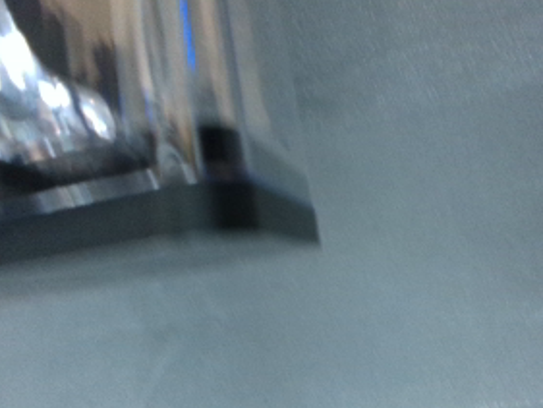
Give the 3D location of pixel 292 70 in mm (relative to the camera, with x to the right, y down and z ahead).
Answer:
(13, -80, 351)

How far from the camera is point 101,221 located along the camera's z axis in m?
0.13

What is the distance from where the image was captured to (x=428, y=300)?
12.19 inches

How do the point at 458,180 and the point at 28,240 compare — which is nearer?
the point at 28,240

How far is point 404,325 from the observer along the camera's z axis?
31.2 cm

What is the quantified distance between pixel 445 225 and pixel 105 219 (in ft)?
0.73

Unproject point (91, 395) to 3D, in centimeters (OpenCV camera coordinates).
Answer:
(-10.7, 11.4, 35.8)

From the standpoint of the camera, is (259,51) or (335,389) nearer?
(335,389)

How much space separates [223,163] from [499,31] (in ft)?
0.79

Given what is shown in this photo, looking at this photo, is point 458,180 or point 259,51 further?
point 259,51

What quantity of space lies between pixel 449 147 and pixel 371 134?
43 mm

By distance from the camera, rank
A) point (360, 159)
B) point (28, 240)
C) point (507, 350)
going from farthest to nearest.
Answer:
point (360, 159), point (507, 350), point (28, 240)

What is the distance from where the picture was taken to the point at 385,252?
320 millimetres

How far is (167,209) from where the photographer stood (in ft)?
0.42

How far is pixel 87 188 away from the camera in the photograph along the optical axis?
5.31 inches

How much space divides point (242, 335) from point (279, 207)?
0.19 metres

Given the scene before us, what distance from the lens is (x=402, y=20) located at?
335mm

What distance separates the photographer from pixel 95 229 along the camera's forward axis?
133mm

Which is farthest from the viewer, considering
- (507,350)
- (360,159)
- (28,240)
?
(360,159)

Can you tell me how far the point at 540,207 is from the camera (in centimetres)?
29.9

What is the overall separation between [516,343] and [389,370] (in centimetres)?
6.5

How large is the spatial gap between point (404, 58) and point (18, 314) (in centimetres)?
28.5

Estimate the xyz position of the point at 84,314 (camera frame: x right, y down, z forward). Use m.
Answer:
(-0.114, 0.067, 0.366)
